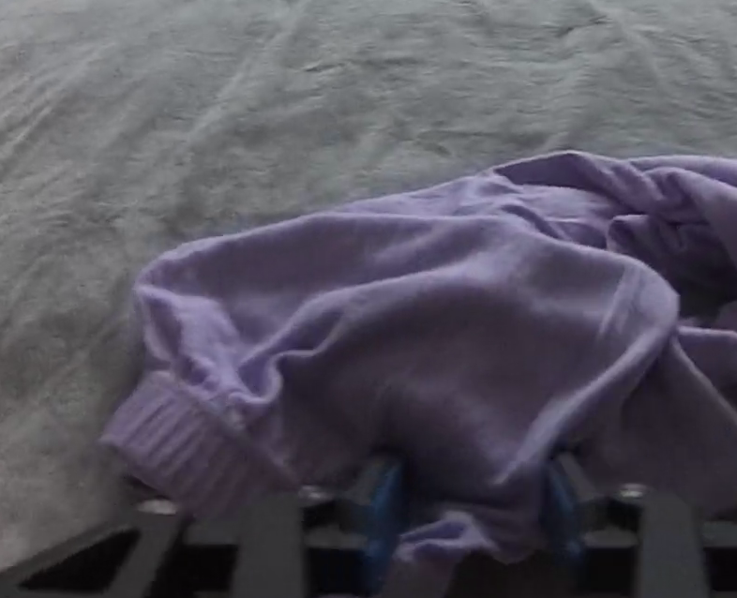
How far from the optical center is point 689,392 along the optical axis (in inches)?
5.86

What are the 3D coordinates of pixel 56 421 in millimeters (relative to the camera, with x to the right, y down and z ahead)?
(-103, 39, 211)

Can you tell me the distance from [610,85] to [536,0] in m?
0.118

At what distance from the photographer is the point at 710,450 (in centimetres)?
14.7

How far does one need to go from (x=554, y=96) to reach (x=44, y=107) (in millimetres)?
281

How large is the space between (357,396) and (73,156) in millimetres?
237

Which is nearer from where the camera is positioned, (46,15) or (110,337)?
(110,337)

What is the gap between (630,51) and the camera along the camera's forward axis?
34.2 centimetres

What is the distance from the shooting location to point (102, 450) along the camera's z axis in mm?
201

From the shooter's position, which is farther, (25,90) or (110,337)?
(25,90)

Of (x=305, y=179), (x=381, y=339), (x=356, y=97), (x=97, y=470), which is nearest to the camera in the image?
(x=381, y=339)

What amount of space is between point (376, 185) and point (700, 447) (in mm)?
168

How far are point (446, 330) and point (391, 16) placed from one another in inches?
11.53

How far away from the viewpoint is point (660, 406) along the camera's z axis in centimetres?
15.2

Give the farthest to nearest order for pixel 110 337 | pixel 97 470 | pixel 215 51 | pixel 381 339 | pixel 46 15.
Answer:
pixel 46 15
pixel 215 51
pixel 110 337
pixel 97 470
pixel 381 339

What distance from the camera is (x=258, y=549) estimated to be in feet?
0.271

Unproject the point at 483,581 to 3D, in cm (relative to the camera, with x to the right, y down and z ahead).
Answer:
(2.6, 6.8, 15.8)

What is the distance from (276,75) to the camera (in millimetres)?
354

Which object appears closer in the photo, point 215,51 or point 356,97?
point 356,97

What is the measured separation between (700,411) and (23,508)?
7.50 inches

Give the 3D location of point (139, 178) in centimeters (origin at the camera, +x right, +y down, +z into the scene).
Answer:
(-10.4, -5.3, 30.1)

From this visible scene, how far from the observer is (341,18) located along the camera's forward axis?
400 mm

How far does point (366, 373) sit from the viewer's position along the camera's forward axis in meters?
0.158
